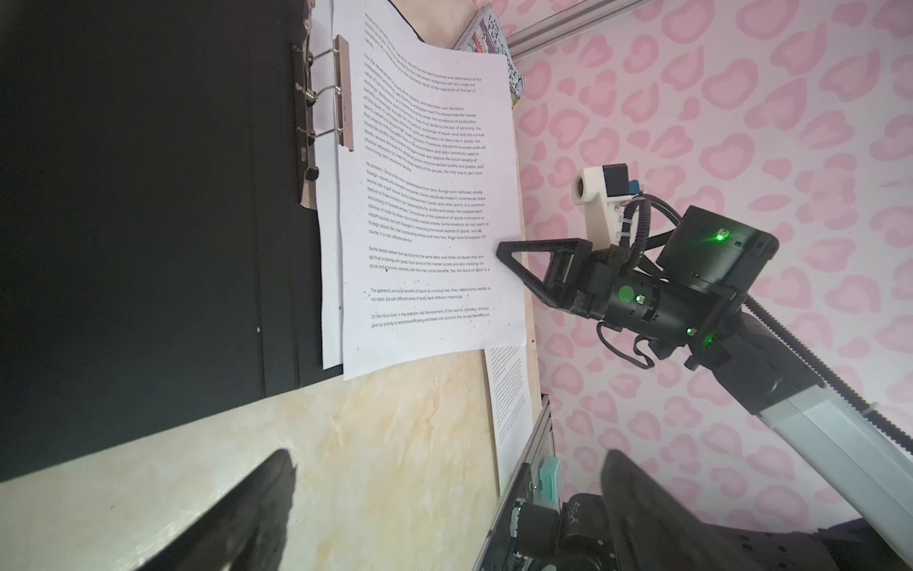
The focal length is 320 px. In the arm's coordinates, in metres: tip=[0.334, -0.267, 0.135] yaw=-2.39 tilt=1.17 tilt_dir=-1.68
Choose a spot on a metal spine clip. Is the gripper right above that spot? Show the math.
Metal spine clip: pixel (305, 96)
Spot straight below the gripper: (214, 423)
Gap right in the image ≈ 0.026 m
Gap up in the image ≈ 0.180 m
Image right, in the arm's axes = (cos(yaw), sin(yaw)) = (cos(-2.39), sin(-2.39)) = (-0.731, -0.683)
Image up, in the arm's axes = (-sin(yaw), cos(yaw)) = (0.683, -0.731)
Move = gap right · image right + gap up · image up = 0.026 · (-0.731, -0.683) + 0.180 · (0.683, -0.731) = (0.104, -0.149) m
Goal = tip + move = (0.334, -0.267) + (0.104, -0.149) = (0.438, -0.416) m
Distance to move = √(0.104² + (-0.149)²) = 0.182 m
Lined up (within 0.02 m)? 0.182 ≥ 0.02, so no
